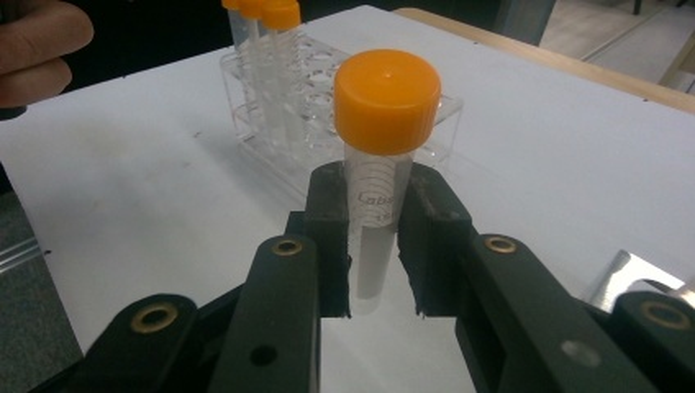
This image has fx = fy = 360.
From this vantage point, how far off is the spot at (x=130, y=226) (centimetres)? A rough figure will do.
24 cm
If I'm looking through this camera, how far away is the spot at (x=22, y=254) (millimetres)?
1028 mm
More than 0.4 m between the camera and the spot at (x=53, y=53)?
No
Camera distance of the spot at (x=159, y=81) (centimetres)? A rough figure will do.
38 cm
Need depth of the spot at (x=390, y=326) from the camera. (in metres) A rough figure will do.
0.19 m
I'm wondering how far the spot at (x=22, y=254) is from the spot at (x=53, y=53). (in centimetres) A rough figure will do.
121 cm
